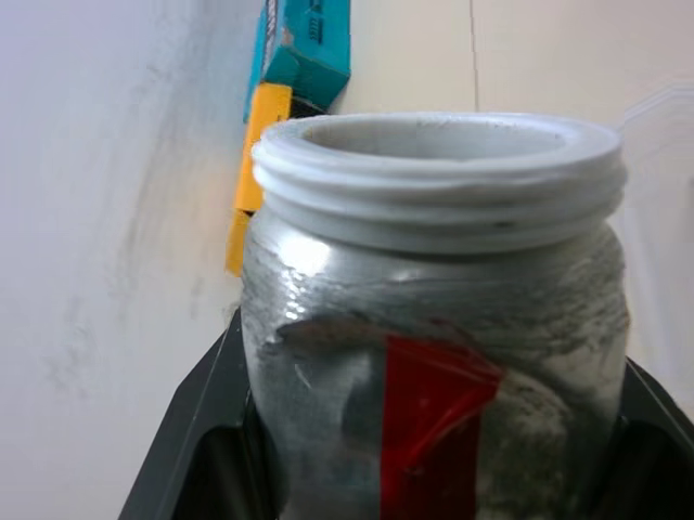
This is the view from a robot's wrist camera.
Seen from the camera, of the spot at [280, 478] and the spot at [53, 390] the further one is the spot at [53, 390].
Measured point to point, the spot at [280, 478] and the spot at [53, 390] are 60.7 centimeters apart.
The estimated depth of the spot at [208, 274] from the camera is 65.0 centimeters.
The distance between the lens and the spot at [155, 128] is 67.9 centimeters.
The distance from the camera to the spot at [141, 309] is 59.7 centimeters.
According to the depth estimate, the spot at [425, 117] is 7.7 centimeters from the camera.
